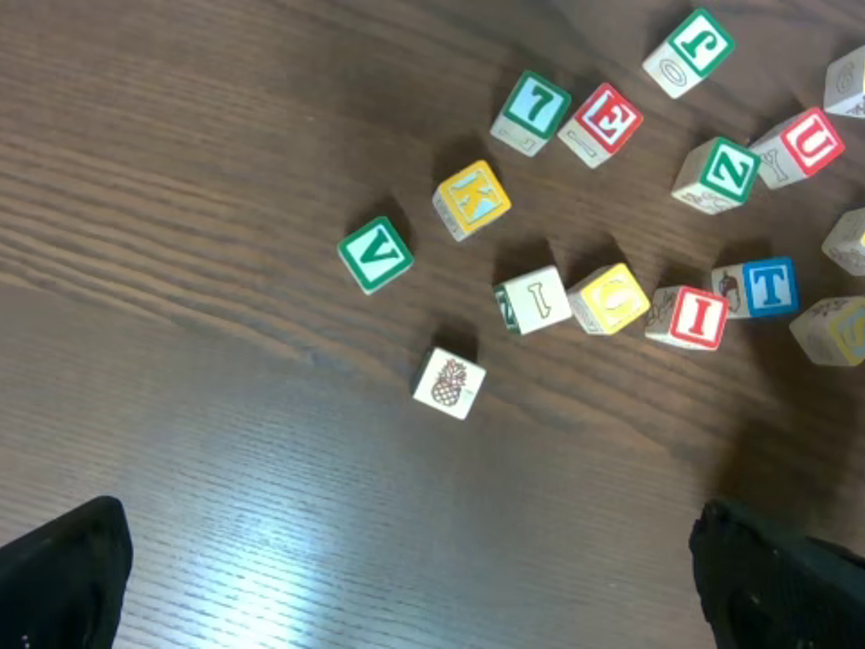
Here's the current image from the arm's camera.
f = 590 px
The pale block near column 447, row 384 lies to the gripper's right.
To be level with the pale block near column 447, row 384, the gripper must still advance 7.6 in.
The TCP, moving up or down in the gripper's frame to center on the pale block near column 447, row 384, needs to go 3.7 in down.
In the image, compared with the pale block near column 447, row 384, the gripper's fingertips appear lower.
